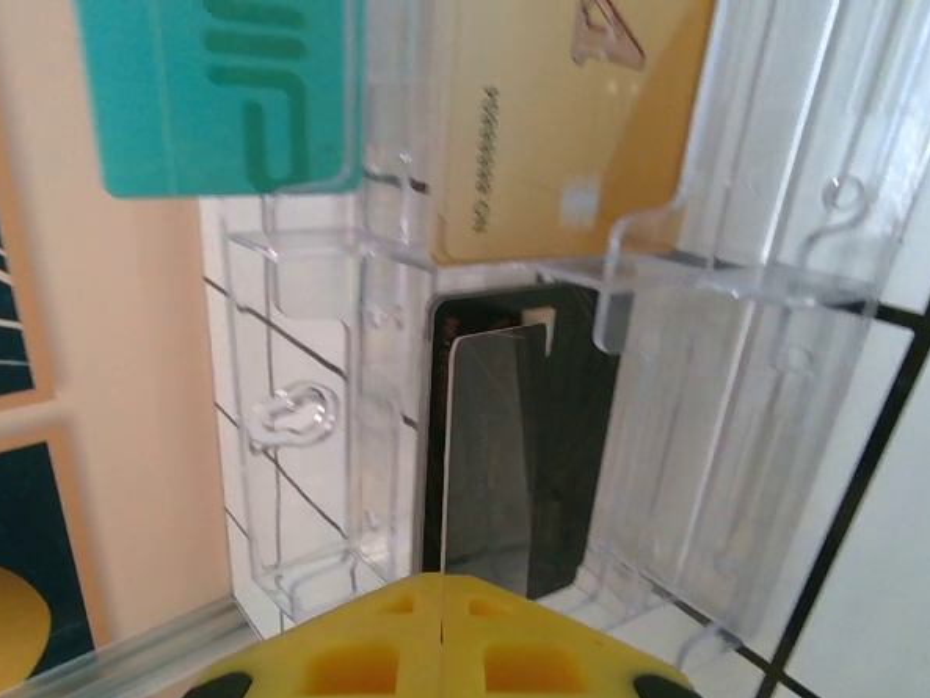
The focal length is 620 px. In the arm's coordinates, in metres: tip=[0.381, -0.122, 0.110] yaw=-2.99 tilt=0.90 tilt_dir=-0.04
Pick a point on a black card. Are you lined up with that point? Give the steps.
Black card: pixel (571, 439)
Where the gripper would land if lowered straight down: (753, 439)
Offset right in the picture ≈ -0.029 m
Offset up in the picture ≈ -0.001 m
Picture right, in the arm's axes = (cos(yaw), sin(yaw)) = (cos(-2.99), sin(-2.99)) = (-0.989, -0.151)
Picture up, in the arm's axes = (-sin(yaw), cos(yaw)) = (0.151, -0.989)
Move = offset right × picture right + offset up × picture up = -0.029 × (-0.989, -0.151) + (-0.001) × (0.151, -0.989) = (0.029, 0.005) m
Goal = tip + move = (0.381, -0.122) + (0.029, 0.005) = (0.410, -0.117) m
Length of the move = √(0.029² + 0.005²) = 0.029 m
Lined up (within 0.02 m)? 0.029 ≥ 0.02, so no
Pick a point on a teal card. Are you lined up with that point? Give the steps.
Teal card: pixel (218, 94)
Where the gripper would land if lowered straight down: (753, 439)
Offset right in the picture ≈ -0.073 m
Offset up in the picture ≈ 0.078 m
Picture right, in the arm's axes = (cos(yaw), sin(yaw)) = (cos(-2.99), sin(-2.99)) = (-0.989, -0.151)
Picture up, in the arm's axes = (-sin(yaw), cos(yaw)) = (0.151, -0.989)
Move = offset right × picture right + offset up × picture up = -0.073 × (-0.989, -0.151) + 0.078 × (0.151, -0.989) = (0.084, -0.066) m
Goal = tip + move = (0.381, -0.122) + (0.084, -0.066) = (0.465, -0.188) m
Length of the move = √(0.084² + (-0.066)²) = 0.107 m
Lined up (within 0.02 m)? 0.107 ≥ 0.02, so no
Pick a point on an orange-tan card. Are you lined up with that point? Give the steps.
Orange-tan card: pixel (563, 126)
Where the gripper would land if lowered straight down: (753, 439)
Offset right in the picture ≈ -0.021 m
Offset up in the picture ≈ 0.071 m
Picture right, in the arm's axes = (cos(yaw), sin(yaw)) = (cos(-2.99), sin(-2.99)) = (-0.989, -0.151)
Picture up, in the arm's axes = (-sin(yaw), cos(yaw)) = (0.151, -0.989)
Move = offset right × picture right + offset up × picture up = -0.021 × (-0.989, -0.151) + 0.071 × (0.151, -0.989) = (0.031, -0.067) m
Goal = tip + move = (0.381, -0.122) + (0.031, -0.067) = (0.412, -0.189) m
Length of the move = √(0.031² + (-0.067)²) = 0.074 m
Lined up (within 0.02 m)? 0.074 ≥ 0.02, so no
